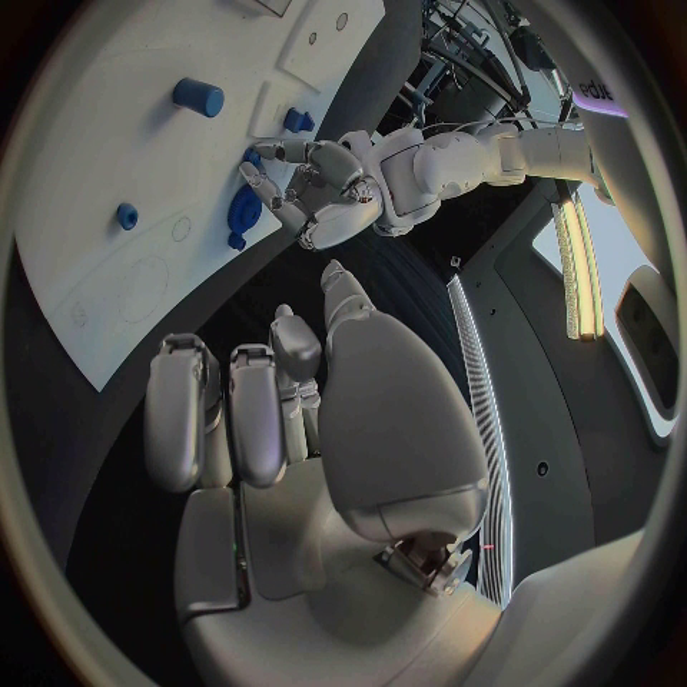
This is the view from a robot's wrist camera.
closer to camera: the spot at pixel (188, 203) or the spot at pixel (272, 238)?
The spot at pixel (188, 203).
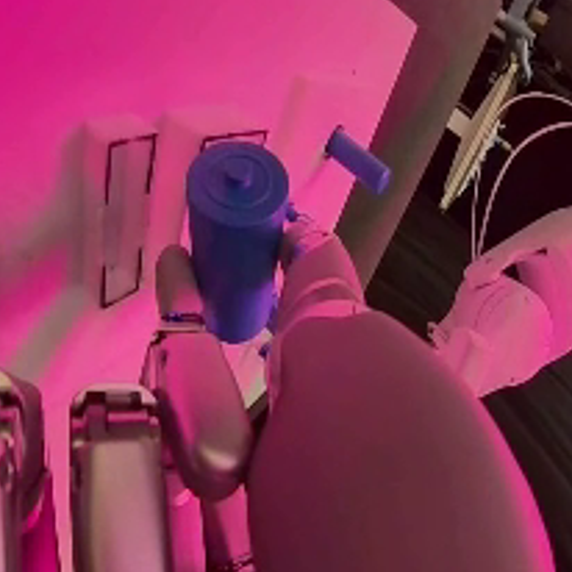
closer to camera: the spot at pixel (43, 51) or the spot at pixel (29, 279)?
The spot at pixel (43, 51).
